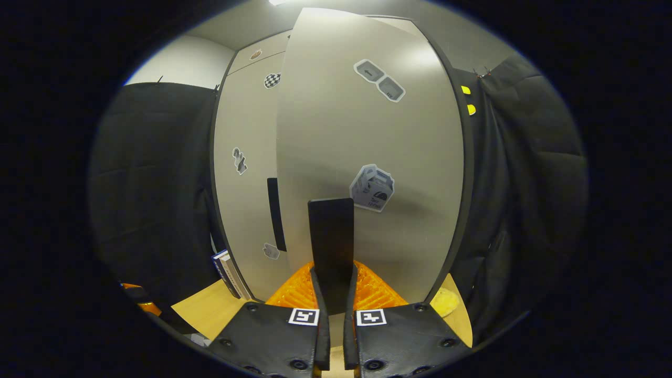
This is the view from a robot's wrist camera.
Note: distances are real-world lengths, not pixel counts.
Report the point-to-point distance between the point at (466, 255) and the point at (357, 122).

~95 cm

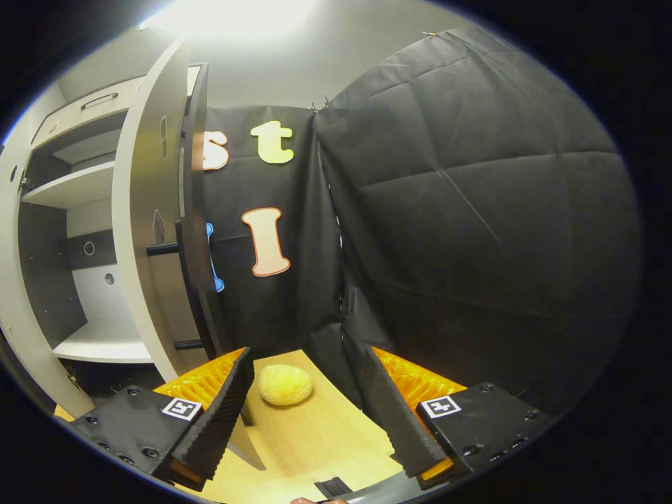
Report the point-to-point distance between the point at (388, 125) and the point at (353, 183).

~29 cm

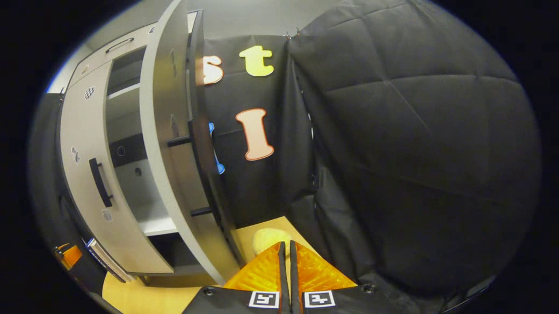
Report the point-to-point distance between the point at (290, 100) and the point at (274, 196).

~67 cm

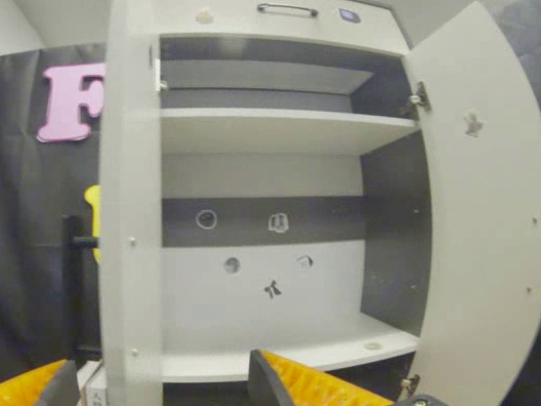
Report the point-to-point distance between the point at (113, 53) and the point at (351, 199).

~72 cm

